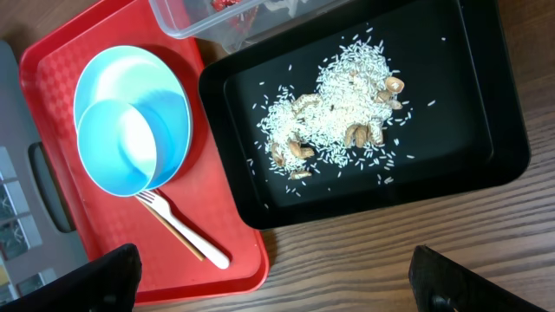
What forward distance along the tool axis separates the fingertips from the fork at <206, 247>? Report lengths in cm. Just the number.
21.5
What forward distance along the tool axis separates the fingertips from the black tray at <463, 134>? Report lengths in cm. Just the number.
18.1
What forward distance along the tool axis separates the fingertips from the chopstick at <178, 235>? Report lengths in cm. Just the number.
23.2
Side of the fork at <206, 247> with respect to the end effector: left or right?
left
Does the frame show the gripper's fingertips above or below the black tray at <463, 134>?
below
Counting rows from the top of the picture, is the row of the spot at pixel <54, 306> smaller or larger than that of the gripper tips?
larger
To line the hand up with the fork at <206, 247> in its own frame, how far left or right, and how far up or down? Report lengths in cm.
left: 9.1; down: 19.4
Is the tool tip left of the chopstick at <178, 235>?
nope
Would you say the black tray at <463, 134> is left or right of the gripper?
right
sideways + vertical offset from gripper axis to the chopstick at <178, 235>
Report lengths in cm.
left: 13.4; down: 18.8
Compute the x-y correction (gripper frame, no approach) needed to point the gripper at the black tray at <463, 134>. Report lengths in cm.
right: 18.0; down: 2.2
